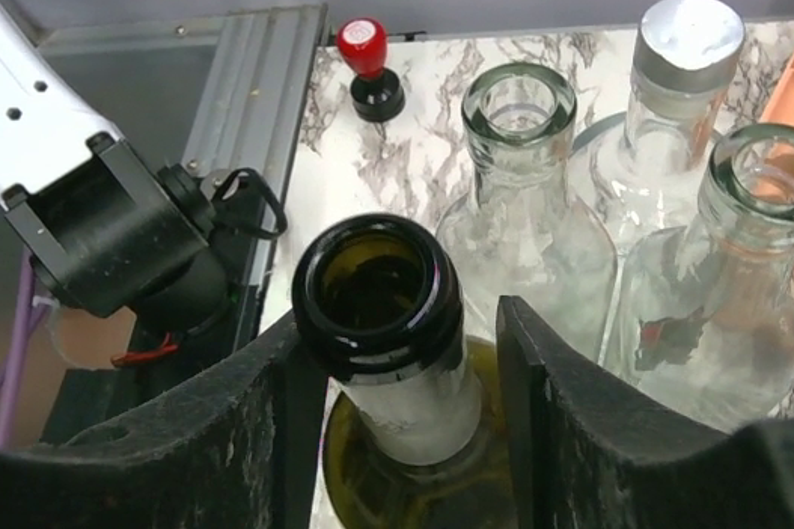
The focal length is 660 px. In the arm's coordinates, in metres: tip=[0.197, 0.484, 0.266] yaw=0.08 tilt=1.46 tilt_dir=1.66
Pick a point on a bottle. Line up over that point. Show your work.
Bottle: pixel (416, 477)
Going straight down, the gripper lands at: (417, 308)
Offset right in the picture ≈ -0.002 m
Offset up in the picture ≈ -0.033 m
Picture right, in the arm's axes = (cos(yaw), sin(yaw)) = (cos(0.08), sin(0.08)) = (0.997, 0.080)
Picture up, in the arm's axes = (-sin(yaw), cos(yaw)) = (-0.080, 0.997)
Move = offset right × picture right + offset up × picture up = -0.002 × (0.997, 0.080) + (-0.033) × (-0.080, 0.997) = (0.001, -0.033) m
Goal = tip + move = (0.197, 0.484) + (0.001, -0.033) = (0.198, 0.451) m
Length of the move = √(0.001² + (-0.033)²) = 0.033 m
Lined up to begin with (within 0.02 m)? 0.033 ≥ 0.02, so no
